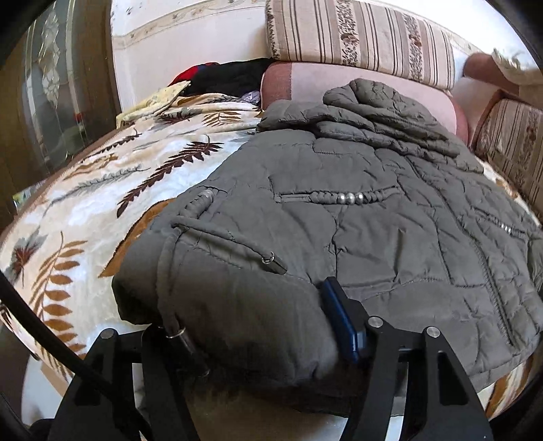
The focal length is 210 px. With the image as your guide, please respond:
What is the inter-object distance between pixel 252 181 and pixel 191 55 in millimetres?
1001

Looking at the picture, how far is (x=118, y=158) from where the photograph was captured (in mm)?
348

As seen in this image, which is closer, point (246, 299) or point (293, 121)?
point (246, 299)

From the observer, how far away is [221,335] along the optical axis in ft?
0.258

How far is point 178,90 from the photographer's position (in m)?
0.622

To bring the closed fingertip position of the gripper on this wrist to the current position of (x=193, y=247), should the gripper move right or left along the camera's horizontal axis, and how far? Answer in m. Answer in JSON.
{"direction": "left", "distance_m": 0.041}

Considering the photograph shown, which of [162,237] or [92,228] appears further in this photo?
[92,228]

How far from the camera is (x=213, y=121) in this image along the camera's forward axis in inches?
19.26

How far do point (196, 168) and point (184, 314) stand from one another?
0.775 feet

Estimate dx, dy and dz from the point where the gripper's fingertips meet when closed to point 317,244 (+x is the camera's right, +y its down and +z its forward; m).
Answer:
(0.033, -0.022, 0.012)

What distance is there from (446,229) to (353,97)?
34.0 centimetres

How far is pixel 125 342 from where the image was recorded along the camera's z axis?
0.064 metres

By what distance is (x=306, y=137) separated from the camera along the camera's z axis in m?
0.290

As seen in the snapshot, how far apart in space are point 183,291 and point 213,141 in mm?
336

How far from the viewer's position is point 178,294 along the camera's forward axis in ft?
0.288

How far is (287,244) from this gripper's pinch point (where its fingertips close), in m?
0.027

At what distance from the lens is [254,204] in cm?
16.6

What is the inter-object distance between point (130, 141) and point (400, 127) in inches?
25.49

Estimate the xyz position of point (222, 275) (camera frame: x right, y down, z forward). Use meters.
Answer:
(-0.023, 0.023, 0.095)

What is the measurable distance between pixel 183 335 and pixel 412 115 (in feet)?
1.475

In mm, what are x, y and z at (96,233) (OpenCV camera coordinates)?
(-196, 8, 174)

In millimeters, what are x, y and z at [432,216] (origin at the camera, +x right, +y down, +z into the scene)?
(151, -9, 151)

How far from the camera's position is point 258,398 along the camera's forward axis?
84mm

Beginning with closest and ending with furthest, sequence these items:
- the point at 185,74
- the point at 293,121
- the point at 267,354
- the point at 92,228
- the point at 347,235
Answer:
1. the point at 267,354
2. the point at 347,235
3. the point at 92,228
4. the point at 293,121
5. the point at 185,74

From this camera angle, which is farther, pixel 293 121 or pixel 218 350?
pixel 293 121

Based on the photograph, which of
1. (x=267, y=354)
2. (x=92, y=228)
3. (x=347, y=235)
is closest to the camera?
(x=267, y=354)

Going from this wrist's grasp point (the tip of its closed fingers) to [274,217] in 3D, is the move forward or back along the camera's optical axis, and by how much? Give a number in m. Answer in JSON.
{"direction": "forward", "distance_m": 0.027}
